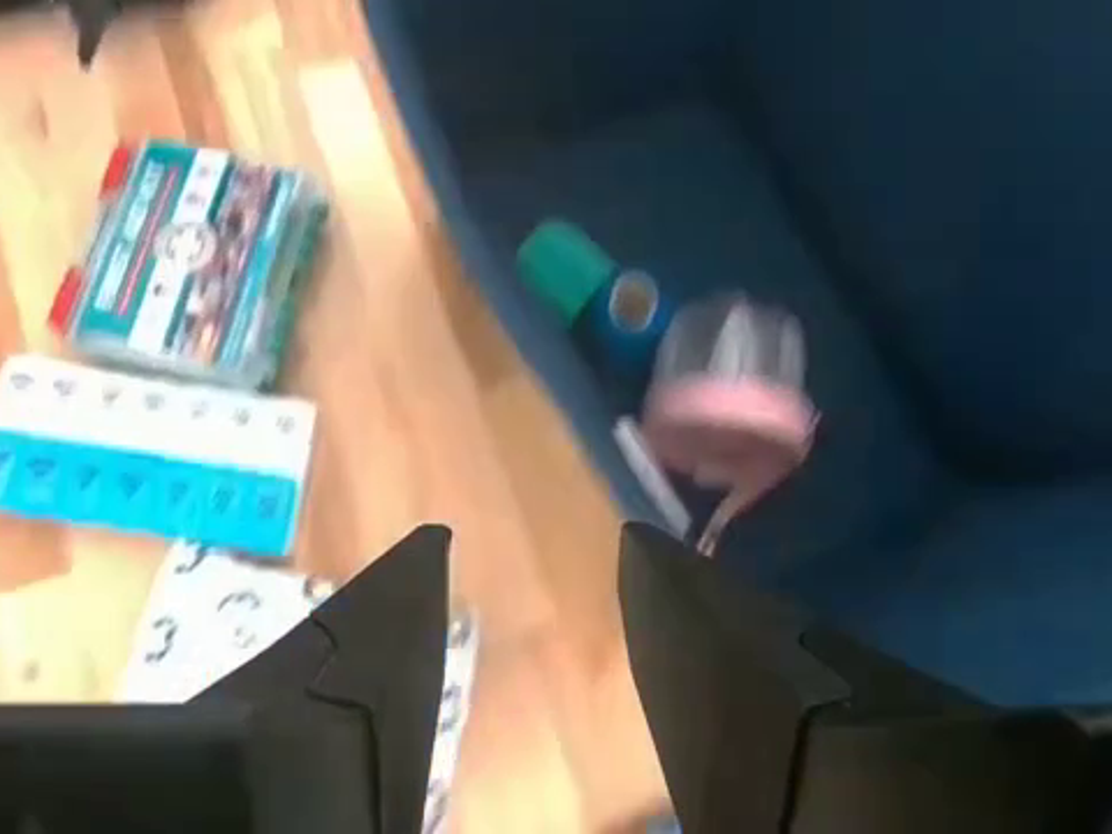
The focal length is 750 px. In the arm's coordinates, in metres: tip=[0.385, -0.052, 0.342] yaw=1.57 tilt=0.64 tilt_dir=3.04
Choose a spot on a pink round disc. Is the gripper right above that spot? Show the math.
Pink round disc: pixel (730, 406)
Spot straight below the gripper: (437, 615)
Error right in the picture ≈ 0.161 m
Error up in the picture ≈ 0.112 m
Picture right, in the arm's axes = (cos(yaw), sin(yaw)) = (cos(1.57), sin(1.57)) = (0.001, 1.000)
Picture up, in the arm's axes = (-sin(yaw), cos(yaw)) = (-1.000, 0.001)
Move = error right × picture right + error up × picture up = 0.161 × (0.001, 1.000) + 0.112 × (-1.000, 0.001) = (-0.112, 0.161) m
Goal = tip + move = (0.385, -0.052) + (-0.112, 0.161) = (0.273, 0.109) m
Length of the move = √((-0.112)² + 0.161²) = 0.196 m
Lined up (within 0.02 m)? 0.196 ≥ 0.02, so no
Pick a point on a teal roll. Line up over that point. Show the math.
Teal roll: pixel (564, 262)
Spot straight below the gripper: (437, 615)
Error right in the picture ≈ 0.079 m
Error up in the picture ≈ 0.221 m
Picture right, in the arm's axes = (cos(yaw), sin(yaw)) = (cos(1.57), sin(1.57)) = (0.001, 1.000)
Picture up, in the arm's axes = (-sin(yaw), cos(yaw)) = (-1.000, 0.001)
Move = error right × picture right + error up × picture up = 0.079 × (0.001, 1.000) + 0.221 × (-1.000, 0.001) = (-0.221, 0.079) m
Goal = tip + move = (0.385, -0.052) + (-0.221, 0.079) = (0.164, 0.027) m
Length of the move = √((-0.221)² + 0.079²) = 0.235 m
Already lined up (within 0.02 m)? 0.235 ≥ 0.02, so no
